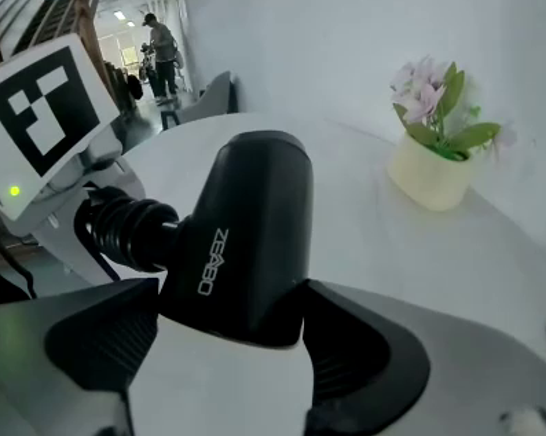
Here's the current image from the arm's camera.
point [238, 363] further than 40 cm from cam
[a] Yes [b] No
b
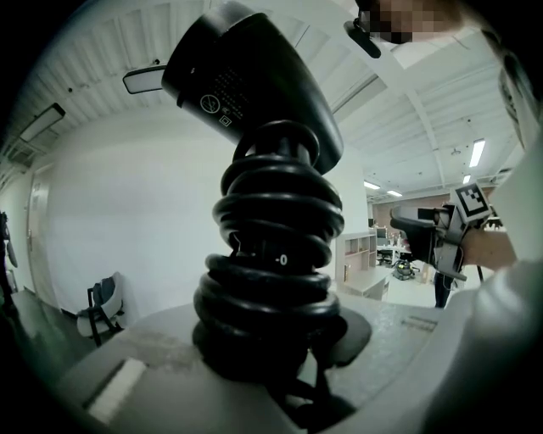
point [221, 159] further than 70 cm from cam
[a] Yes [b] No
a
